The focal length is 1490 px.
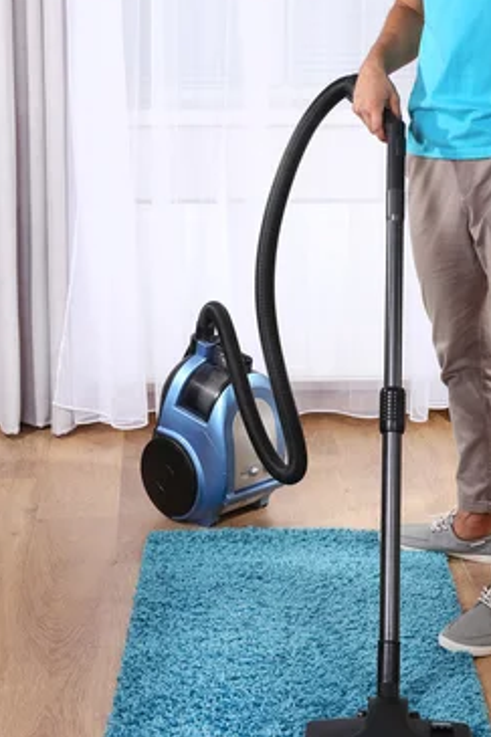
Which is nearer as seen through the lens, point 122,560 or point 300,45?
point 122,560

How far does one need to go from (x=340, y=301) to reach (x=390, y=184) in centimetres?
160

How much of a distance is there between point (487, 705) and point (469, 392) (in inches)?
25.3

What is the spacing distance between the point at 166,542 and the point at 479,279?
2.84 ft

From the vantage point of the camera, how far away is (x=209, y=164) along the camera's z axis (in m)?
3.70

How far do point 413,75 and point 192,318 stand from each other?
2.70ft

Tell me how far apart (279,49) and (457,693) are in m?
1.85

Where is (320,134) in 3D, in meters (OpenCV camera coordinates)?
(0.19, -0.59, 3.73)

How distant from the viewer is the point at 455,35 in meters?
2.41

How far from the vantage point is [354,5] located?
3616mm

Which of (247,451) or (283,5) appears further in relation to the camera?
(283,5)

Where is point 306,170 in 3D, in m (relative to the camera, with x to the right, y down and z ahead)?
(0.15, -0.50, 3.75)

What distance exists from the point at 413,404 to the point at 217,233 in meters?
0.66

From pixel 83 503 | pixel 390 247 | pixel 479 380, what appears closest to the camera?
pixel 390 247

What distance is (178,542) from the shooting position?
3054mm

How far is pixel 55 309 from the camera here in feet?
12.2

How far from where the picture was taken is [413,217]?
8.62 ft

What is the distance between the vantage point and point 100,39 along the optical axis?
3552 millimetres

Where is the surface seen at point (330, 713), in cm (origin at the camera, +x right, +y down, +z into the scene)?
(13, 53, 234)

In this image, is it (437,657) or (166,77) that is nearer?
(437,657)

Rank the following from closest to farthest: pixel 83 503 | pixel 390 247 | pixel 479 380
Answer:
pixel 390 247
pixel 479 380
pixel 83 503

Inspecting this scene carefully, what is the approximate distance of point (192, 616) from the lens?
2.70 meters

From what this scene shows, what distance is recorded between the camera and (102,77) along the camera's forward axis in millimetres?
3572
